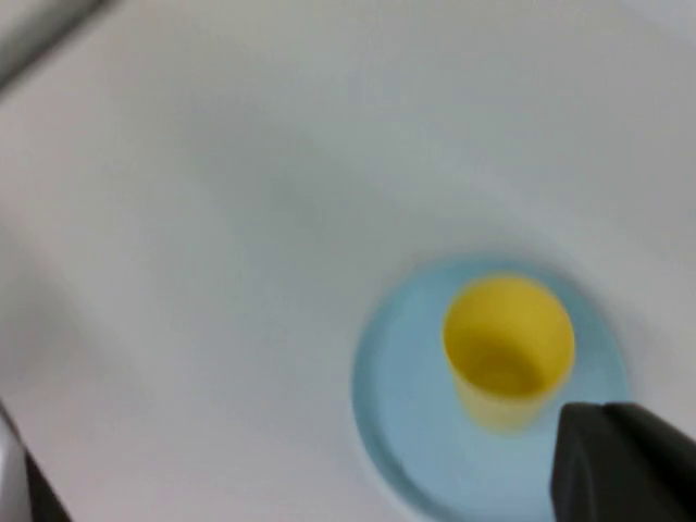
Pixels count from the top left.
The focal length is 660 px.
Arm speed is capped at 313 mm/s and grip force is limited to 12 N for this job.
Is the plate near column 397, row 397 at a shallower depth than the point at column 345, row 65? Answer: Yes
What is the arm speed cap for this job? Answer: 313 mm/s
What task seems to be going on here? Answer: It looks like a cup is being placed on or picked up from a plate.
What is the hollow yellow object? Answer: It is a cup.
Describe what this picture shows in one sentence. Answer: A yellow cup sits on a light blue plate on a pale surface, with a dark object at the lower right edge.
